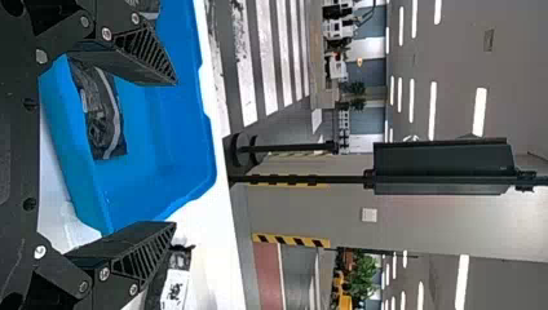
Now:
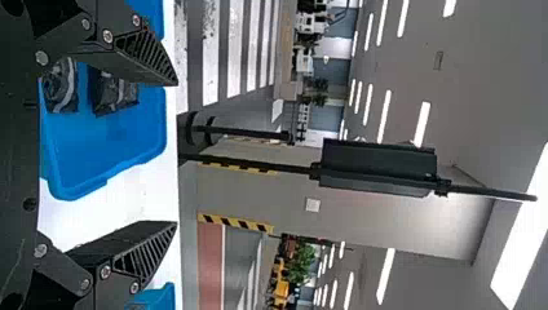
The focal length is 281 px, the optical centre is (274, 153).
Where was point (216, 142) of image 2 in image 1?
[261, 161]
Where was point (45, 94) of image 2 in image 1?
[92, 141]
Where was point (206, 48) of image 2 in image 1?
[240, 70]
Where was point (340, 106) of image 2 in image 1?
[381, 107]
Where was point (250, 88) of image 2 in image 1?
[287, 102]
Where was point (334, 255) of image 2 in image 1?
[396, 264]
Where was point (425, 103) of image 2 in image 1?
[481, 90]
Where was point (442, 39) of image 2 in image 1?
[490, 16]
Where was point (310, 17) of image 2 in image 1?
[337, 22]
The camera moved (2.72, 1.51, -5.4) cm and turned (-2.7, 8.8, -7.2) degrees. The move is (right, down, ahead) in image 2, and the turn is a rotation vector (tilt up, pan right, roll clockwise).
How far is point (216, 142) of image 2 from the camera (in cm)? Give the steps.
In image 1: (261, 161)
Lens distortion: small
Corrected for the turn = (261, 161) rotated by (2.7, -8.8, 7.2) degrees = (217, 143)
Shift in x = 217 − 216 = 1 px, too small to triangulate
Depth by eye ≈ 322.1 cm
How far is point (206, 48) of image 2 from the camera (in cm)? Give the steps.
In image 1: (240, 70)
Lens distortion: small
Corrected for the turn = (240, 70) rotated by (2.7, -8.8, 7.2) degrees = (206, 46)
Shift in y = 46 − 48 = -2 px, too small to triangulate
Depth by eye ≈ 263.2 cm
